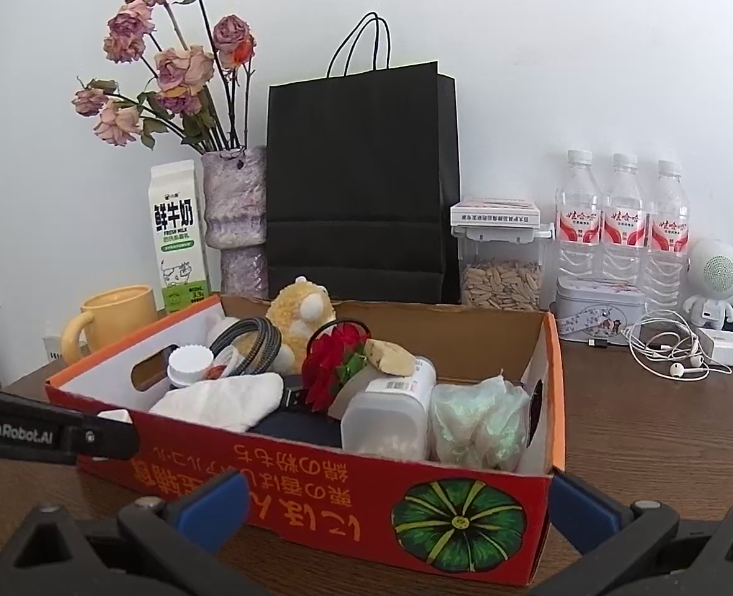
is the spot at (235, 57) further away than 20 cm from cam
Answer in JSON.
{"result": true}
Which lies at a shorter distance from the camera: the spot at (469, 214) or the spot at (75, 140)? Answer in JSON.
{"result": "spot at (469, 214)"}
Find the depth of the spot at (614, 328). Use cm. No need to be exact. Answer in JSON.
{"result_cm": 48}
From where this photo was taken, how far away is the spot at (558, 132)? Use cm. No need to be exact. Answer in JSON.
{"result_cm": 57}
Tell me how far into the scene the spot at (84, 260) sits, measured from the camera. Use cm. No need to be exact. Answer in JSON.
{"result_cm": 101}
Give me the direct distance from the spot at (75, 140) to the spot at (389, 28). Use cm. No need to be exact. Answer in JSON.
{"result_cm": 81}
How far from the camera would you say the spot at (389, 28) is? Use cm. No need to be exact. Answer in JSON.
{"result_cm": 62}
